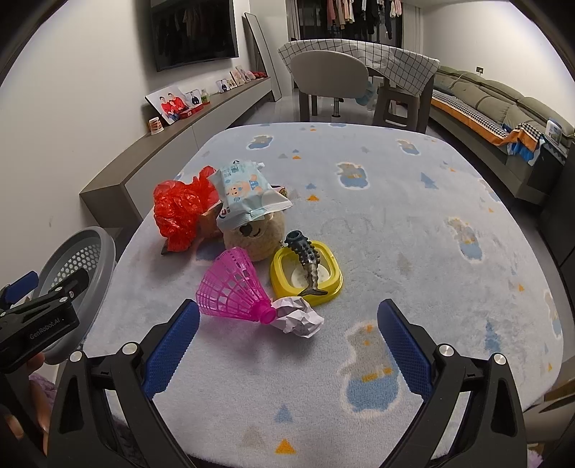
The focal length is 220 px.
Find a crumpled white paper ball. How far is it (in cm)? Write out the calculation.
Location: (297, 319)
Endpoints: (293, 333), (301, 297)
Span in the image = sqrt((301 - 293)^2 + (333 - 297)^2) = 37 px
Physical span: about 3.0 cm
Distance = focal length * physical span / span in the image = 220 * 3.0 / 37 = 17.8 cm
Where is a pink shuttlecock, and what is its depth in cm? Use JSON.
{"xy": [234, 288], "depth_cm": 17.2}
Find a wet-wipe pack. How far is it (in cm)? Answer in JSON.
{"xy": [248, 192], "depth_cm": 20.6}
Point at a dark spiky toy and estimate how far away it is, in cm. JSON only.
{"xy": [306, 257], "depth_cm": 20.9}
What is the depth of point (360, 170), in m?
0.365
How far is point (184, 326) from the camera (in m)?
0.093
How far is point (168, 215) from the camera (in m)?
0.218
